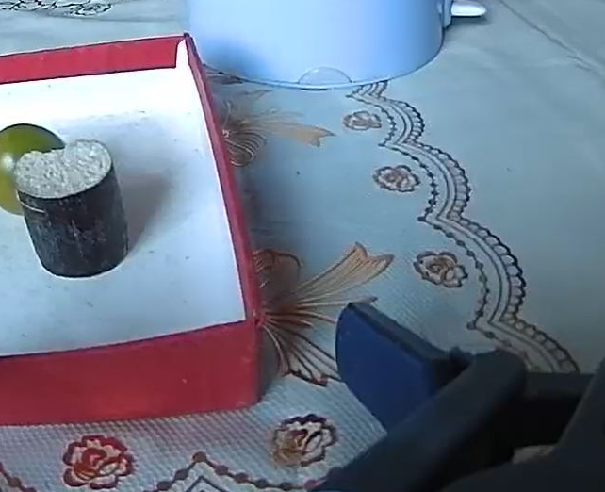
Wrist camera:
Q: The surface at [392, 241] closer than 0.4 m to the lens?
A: Yes
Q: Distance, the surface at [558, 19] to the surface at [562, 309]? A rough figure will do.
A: 0.27 m
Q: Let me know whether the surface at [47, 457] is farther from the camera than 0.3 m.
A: No
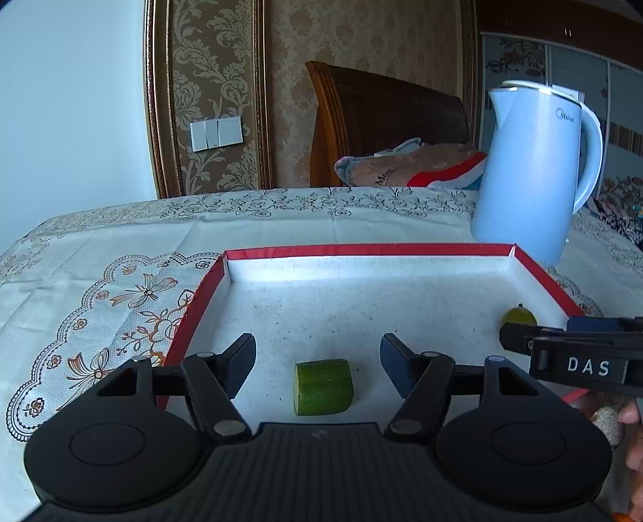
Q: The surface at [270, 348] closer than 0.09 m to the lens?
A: No
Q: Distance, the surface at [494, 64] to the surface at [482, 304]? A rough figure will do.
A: 3.70 m
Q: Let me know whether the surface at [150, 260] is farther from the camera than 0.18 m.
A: Yes
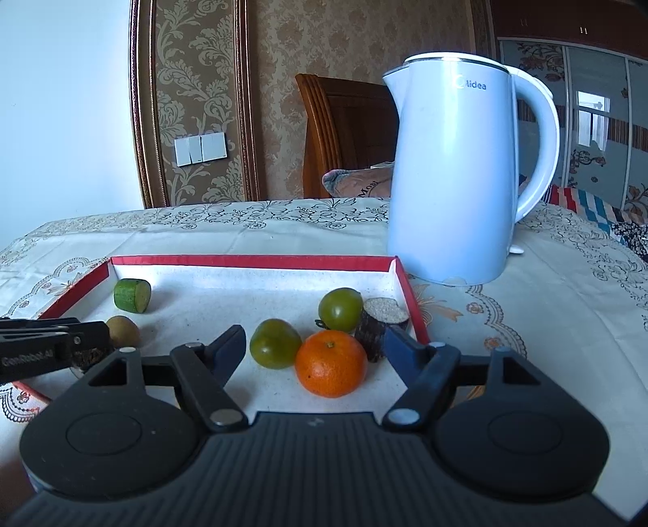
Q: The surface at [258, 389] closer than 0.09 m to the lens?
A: No
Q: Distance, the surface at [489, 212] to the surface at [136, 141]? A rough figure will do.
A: 0.90 m
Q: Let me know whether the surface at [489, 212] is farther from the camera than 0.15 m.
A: Yes
